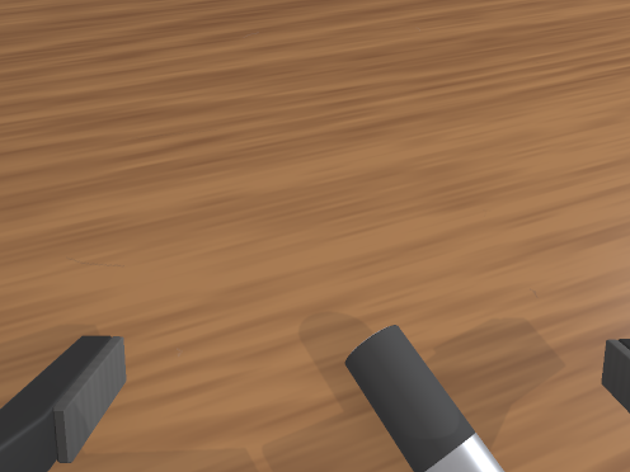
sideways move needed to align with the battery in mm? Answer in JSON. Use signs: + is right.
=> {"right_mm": 10}
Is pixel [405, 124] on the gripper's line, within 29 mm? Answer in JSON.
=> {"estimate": false}
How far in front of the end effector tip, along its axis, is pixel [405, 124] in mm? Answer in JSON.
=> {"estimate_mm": 67}
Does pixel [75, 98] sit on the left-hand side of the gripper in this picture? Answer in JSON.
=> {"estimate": true}
